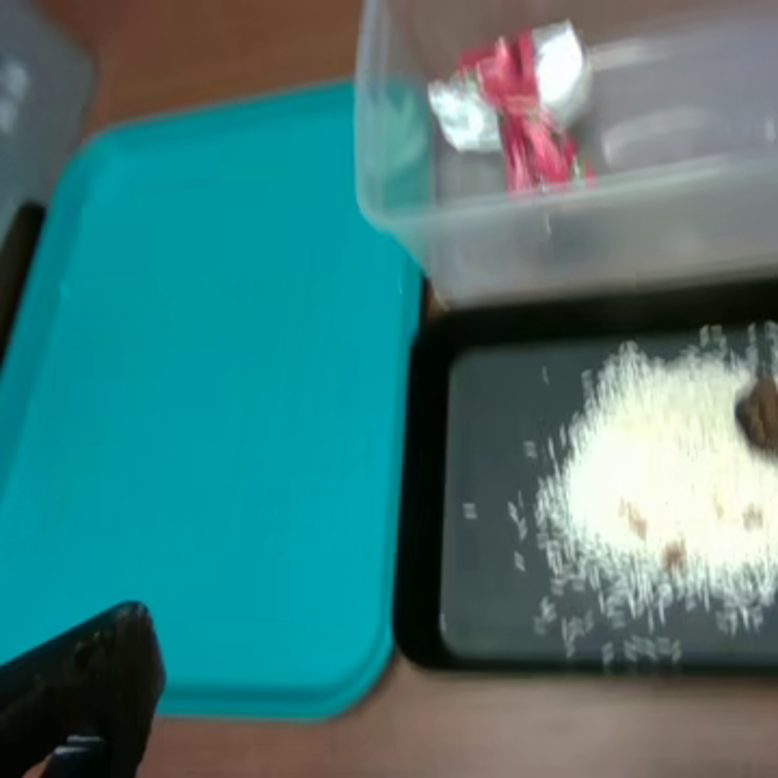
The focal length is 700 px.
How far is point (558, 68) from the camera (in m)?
0.413
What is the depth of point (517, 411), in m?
0.391
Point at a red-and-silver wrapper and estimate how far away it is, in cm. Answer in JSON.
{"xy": [508, 104], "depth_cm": 40.7}
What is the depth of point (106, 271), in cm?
51.4
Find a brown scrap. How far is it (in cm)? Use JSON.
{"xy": [763, 409], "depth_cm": 35.2}
